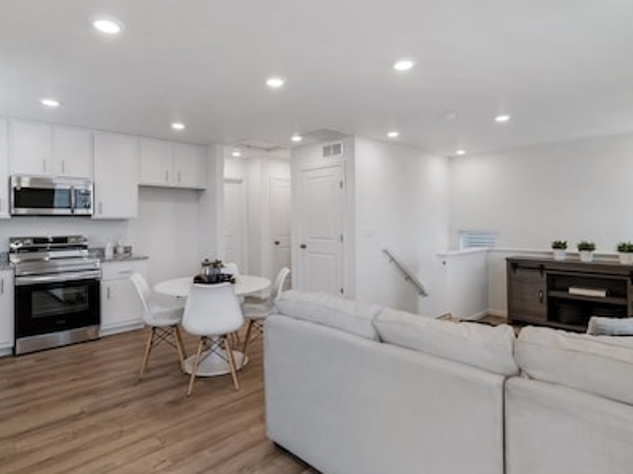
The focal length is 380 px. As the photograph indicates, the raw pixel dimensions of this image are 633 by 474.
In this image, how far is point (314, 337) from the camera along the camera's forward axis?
77.7 inches

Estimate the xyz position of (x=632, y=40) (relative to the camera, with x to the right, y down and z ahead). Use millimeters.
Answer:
(1886, -1175, 2174)

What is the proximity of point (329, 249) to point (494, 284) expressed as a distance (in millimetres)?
2675

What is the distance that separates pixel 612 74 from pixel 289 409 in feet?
10.6

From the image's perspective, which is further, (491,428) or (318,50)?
(318,50)

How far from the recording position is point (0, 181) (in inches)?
156

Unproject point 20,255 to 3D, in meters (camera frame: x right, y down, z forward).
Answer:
(-3.22, 0.19, 4.21)

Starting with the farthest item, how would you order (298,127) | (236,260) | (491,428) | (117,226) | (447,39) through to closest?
(236,260), (117,226), (298,127), (447,39), (491,428)

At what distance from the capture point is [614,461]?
1.12m

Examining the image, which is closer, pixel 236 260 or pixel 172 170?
pixel 172 170

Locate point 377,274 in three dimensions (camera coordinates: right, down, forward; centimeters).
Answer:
(82, 48, 504)

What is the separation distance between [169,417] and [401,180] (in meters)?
4.09

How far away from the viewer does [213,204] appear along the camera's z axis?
5.39 meters

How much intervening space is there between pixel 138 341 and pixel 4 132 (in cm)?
263

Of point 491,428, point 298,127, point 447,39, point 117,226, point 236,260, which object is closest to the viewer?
point 491,428

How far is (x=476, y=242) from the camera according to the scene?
6314 millimetres

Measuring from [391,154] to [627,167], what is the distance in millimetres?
2930

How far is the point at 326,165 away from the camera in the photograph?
16.6ft

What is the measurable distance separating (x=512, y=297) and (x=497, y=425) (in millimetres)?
4185

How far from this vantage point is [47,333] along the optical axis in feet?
13.6

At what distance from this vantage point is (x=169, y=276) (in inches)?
219

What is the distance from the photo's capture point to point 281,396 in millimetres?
2189
